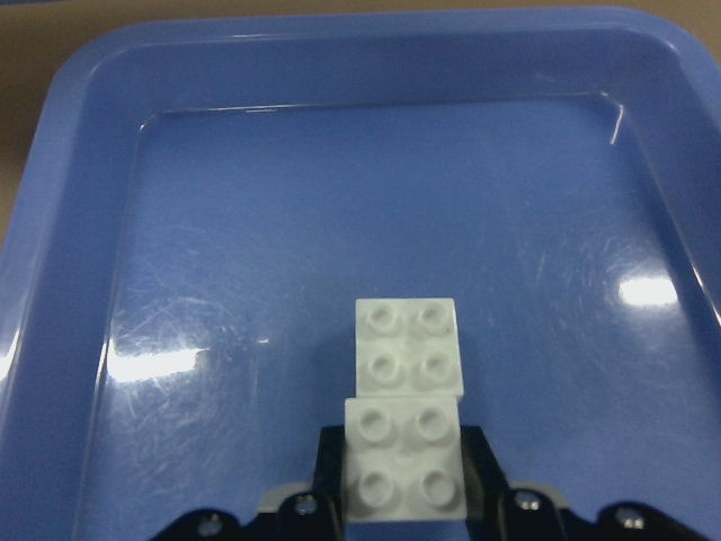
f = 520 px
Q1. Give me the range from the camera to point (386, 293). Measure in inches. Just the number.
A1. 7.6

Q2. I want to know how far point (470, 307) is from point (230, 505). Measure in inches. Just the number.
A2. 4.0

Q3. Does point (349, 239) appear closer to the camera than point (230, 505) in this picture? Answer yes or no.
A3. no

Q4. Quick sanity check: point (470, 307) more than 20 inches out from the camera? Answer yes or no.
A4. no

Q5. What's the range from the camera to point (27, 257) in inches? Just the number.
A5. 6.5

